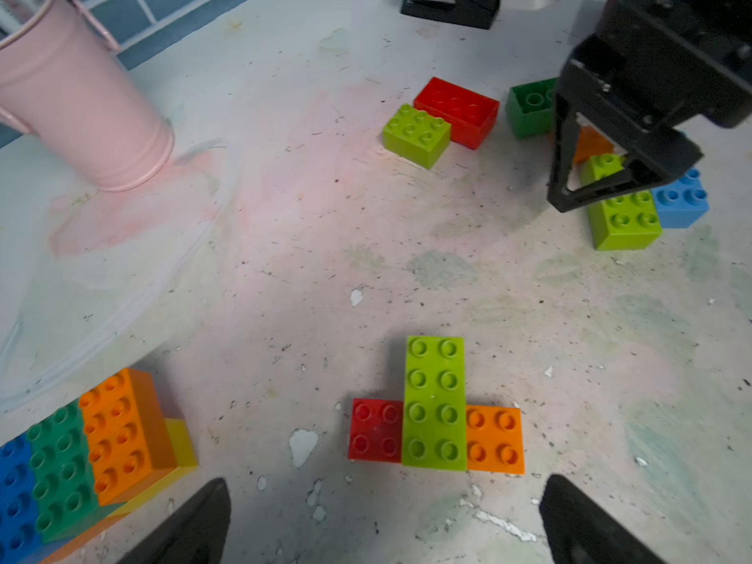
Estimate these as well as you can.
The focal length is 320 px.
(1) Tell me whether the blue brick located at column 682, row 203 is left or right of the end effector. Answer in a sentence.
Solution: Compared with the jaws, the blue brick located at column 682, row 203 is off to the right.
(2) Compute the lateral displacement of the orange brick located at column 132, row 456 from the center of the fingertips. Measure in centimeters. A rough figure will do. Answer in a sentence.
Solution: The TCP must translate sideways to align with the orange brick located at column 132, row 456, by 14 centimetres to the left.
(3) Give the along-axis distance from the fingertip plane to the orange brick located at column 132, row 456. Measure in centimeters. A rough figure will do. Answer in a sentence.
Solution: Looking down the gripper's axis, the fingertips are behind the orange brick located at column 132, row 456 by 6 centimetres.
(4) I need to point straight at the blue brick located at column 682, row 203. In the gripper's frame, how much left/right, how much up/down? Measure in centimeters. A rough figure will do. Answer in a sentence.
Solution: Aligning the claw with the blue brick located at column 682, row 203 in the gripper's own frame takes 19 centimetres to the right and 5 centimetres up.
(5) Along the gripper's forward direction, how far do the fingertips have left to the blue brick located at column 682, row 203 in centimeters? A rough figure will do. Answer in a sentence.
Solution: The forward offset of the blue brick located at column 682, row 203 from the gripper's fingertips along the gripper's axis is 15 centimetres.
